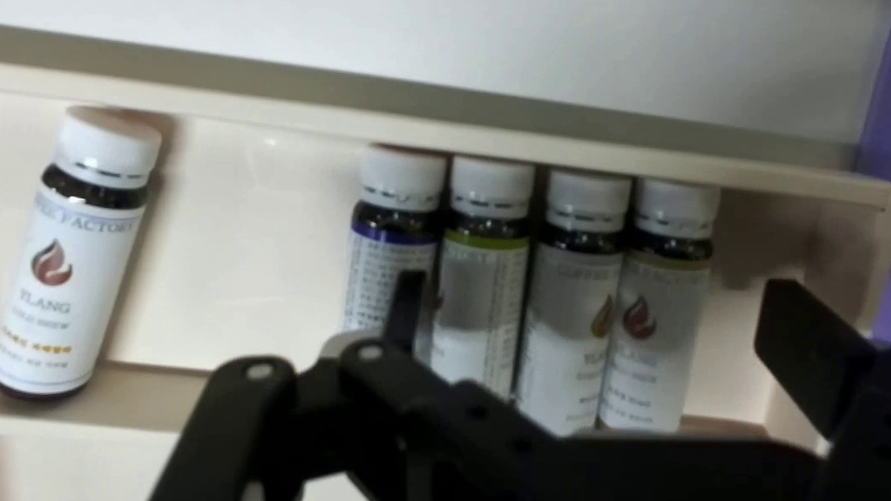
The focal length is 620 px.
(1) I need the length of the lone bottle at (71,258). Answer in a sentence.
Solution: I'd guess 7.9 cm.
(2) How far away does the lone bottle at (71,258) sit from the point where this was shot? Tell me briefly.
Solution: Looks like 16.1 cm.
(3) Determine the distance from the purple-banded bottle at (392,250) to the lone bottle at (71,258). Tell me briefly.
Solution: roughly 8.3 cm
